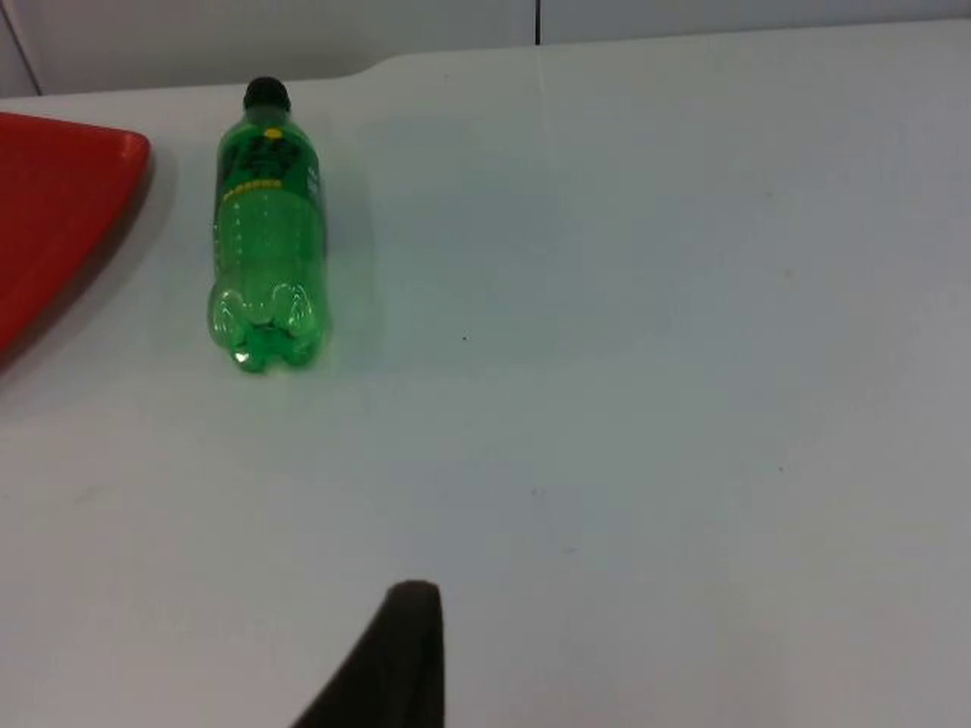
Q1. Set the gripper width for the bottle: how wide is it (m)?
A1. Roughly 0.06 meters.

Q2. How far away does the bottle sit from the point where this was shot (m)?
A2. That's 0.49 meters.

Q3. Distance of the red tray from the lens (m)?
A3. Maybe 0.63 meters.

Q4. What is the distance between the red tray at (69, 175) and the bottle at (267, 304), measured point to point (m)?
A4. Best guess: 0.24 meters.

